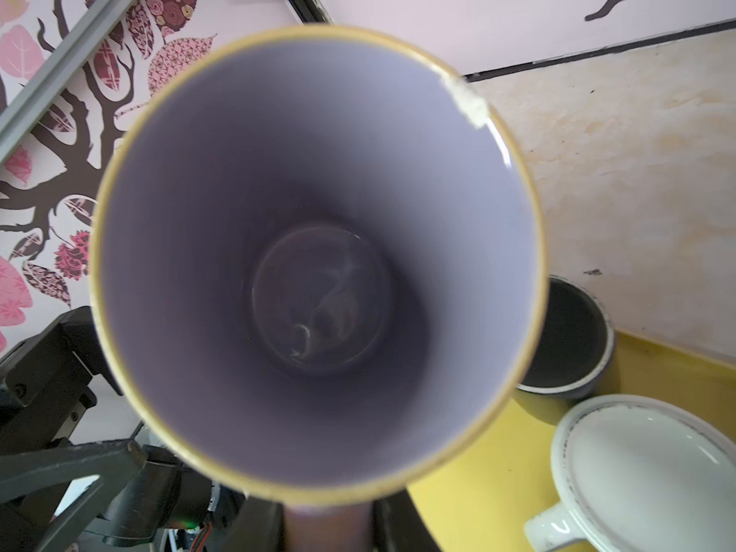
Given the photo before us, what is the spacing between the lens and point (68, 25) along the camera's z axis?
39.6 cm

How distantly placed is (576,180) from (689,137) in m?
0.09

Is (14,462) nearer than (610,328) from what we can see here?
Yes

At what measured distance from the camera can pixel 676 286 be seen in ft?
0.94

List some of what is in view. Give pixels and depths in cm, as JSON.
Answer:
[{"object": "chip", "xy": [467, 102], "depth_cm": 6.1}]

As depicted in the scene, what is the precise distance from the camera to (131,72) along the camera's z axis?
465 millimetres

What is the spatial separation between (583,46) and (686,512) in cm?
53.2

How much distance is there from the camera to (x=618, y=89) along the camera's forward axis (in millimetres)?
401

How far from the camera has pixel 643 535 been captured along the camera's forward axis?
177 mm

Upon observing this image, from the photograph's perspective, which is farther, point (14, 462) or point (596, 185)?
point (596, 185)

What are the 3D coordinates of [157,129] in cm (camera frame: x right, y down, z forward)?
(-4.3, -2.8, 5.7)

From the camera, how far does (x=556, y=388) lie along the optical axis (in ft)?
0.68

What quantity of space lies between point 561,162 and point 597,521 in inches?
13.37

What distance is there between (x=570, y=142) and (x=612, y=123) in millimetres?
39

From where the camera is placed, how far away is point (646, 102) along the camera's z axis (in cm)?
37.6

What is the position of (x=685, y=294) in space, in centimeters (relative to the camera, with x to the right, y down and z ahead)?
(24.6, 1.3, 28.2)

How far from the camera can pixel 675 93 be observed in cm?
36.4
